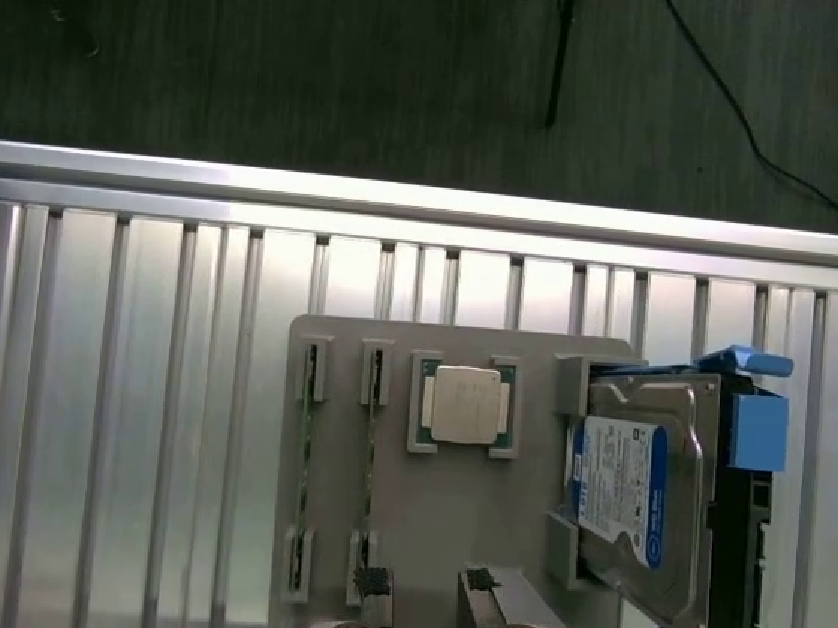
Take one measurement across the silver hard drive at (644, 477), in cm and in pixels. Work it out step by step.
True size ≈ 10.0 cm
Endpoints: (638, 606), (649, 374)
Size in pixels = √((649 - 638)² + (606 - 374)²) = 232 px
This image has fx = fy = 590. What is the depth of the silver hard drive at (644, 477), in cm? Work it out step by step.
Distance = focal length × true size / size in pixels = 590 × 10.0 / 232 = 25.4 cm
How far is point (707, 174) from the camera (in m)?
1.279
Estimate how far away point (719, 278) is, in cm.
37.4
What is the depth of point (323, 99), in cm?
121.2
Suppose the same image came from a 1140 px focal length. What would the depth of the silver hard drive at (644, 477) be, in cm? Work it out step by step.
Distance = focal length × true size / size in pixels = 1140 × 10.0 / 232 = 49.1 cm
